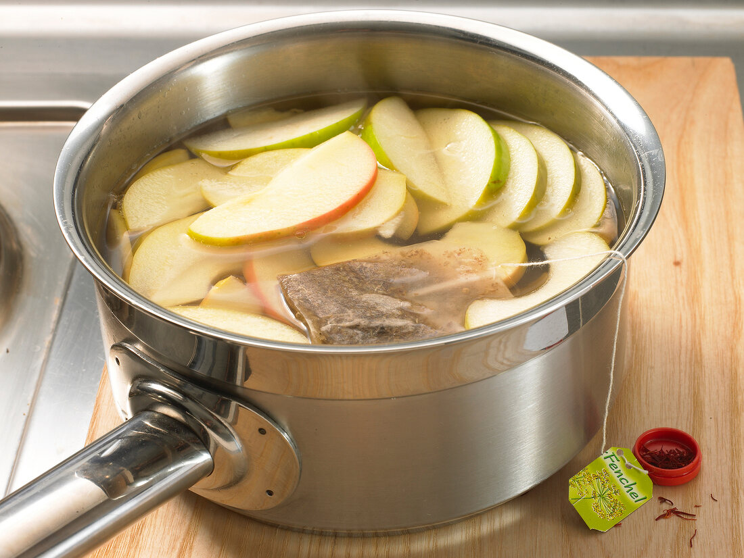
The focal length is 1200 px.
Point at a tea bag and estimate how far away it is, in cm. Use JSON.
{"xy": [392, 294], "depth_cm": 38.1}
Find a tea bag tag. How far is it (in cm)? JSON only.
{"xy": [609, 489], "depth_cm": 38.6}
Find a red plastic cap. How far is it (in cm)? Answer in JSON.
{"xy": [668, 444], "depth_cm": 41.0}
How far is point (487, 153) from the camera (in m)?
0.431
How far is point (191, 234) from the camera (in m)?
0.408
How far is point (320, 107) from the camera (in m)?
0.480
